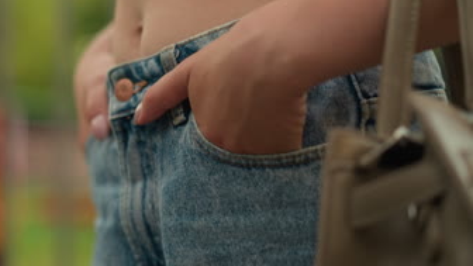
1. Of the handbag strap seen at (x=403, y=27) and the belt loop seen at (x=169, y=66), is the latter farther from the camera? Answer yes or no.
yes
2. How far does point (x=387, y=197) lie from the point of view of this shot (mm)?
825 mm
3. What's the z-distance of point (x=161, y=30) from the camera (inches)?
41.6 in
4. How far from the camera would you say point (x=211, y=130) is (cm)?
96.9 cm
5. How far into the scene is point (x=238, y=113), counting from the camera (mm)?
944 mm
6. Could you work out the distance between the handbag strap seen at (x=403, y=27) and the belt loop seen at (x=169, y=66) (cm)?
21.0 cm
